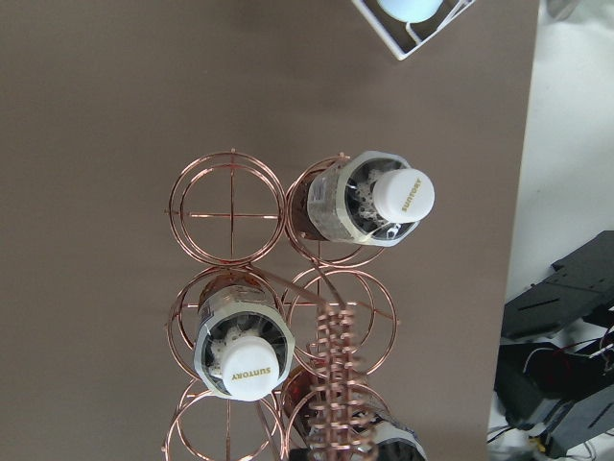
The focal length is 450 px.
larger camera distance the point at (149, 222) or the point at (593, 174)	the point at (593, 174)
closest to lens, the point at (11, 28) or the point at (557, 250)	the point at (11, 28)
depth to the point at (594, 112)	644 millimetres
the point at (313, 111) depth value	498 millimetres
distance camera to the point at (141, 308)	478 millimetres
